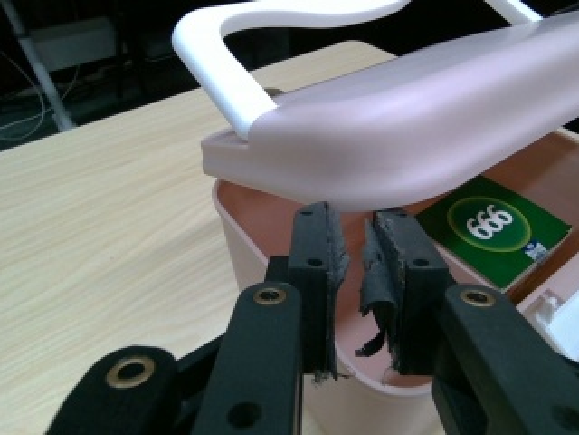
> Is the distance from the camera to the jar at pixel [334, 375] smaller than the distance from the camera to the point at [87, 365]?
I can't answer that: there isn't a jar in the photo.
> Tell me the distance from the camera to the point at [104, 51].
The point at [104, 51] sits about 58.8 in away.
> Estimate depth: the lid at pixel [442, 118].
Around 3.7 in.
